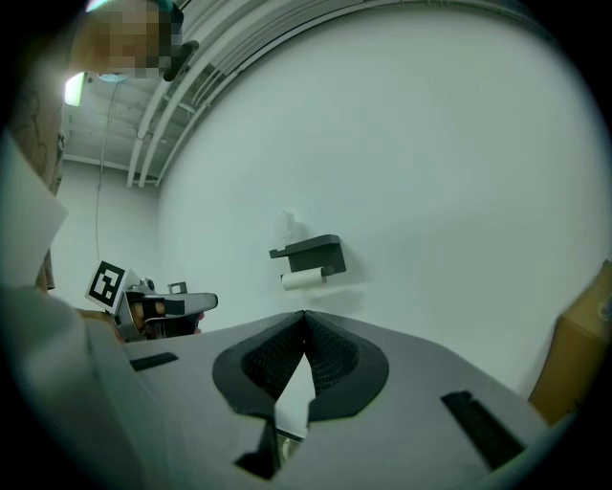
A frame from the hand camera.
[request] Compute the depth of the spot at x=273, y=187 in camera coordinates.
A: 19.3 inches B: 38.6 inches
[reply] A
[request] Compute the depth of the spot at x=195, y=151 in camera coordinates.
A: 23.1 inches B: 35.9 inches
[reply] B
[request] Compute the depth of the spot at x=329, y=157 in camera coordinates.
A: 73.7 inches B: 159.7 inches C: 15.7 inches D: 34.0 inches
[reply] C
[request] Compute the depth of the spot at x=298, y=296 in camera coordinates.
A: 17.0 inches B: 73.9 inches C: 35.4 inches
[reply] A
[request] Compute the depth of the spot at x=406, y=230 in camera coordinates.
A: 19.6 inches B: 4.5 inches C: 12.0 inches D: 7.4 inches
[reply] C
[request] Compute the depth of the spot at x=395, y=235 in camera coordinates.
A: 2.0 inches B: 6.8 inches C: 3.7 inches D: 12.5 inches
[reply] D
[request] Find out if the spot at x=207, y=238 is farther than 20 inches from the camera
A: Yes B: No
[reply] A
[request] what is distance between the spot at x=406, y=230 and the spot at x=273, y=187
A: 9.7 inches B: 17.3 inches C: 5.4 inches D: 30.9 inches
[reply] B
